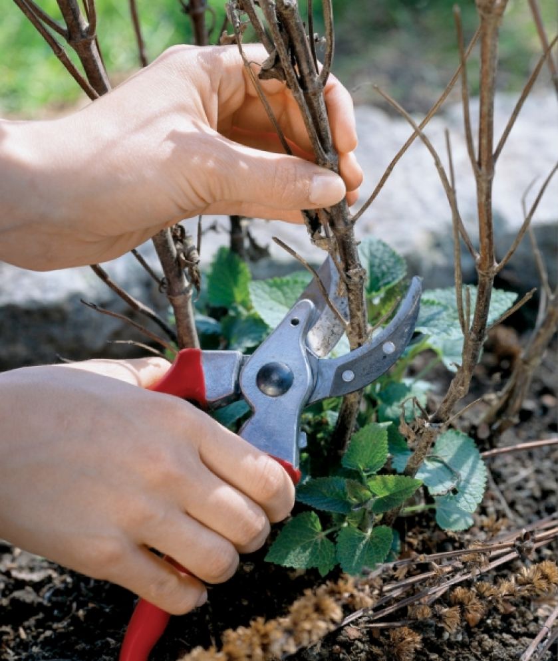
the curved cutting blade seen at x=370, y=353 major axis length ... 0.070m
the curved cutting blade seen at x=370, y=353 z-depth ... 0.507m
